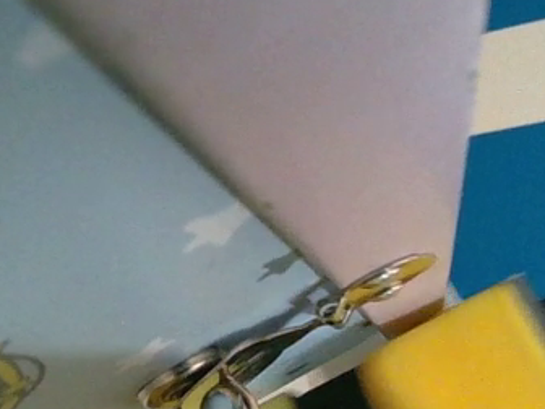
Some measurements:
What is the depth value of the spot at <497, 59>?
[1] 117.0 cm
[2] 306.7 cm
[3] 72.3 cm
[4] 189.4 cm

[3] 72.3 cm

What's the camera's distance to the spot at <516, 60>?
[1] 71.9 cm
[2] 137.5 cm

[1] 71.9 cm

Depth reading at the spot at <527, 154>?
[1] 70.1 cm
[2] 273.2 cm
[3] 173.6 cm
[4] 110.3 cm

[1] 70.1 cm

Estimate the distance from the camera to the spot at <527, 229>.
[1] 31.7 cm
[2] 68.8 cm

[2] 68.8 cm

